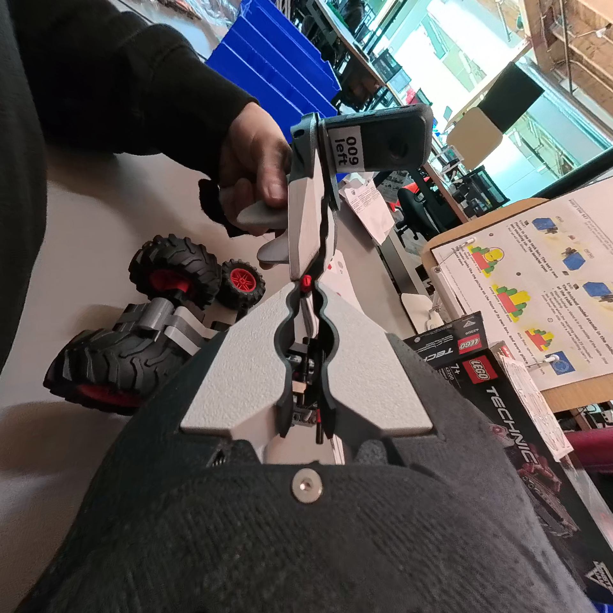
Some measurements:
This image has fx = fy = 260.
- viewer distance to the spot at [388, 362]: 3 inches.
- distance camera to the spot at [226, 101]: 8 inches.
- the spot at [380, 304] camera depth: 20 inches.
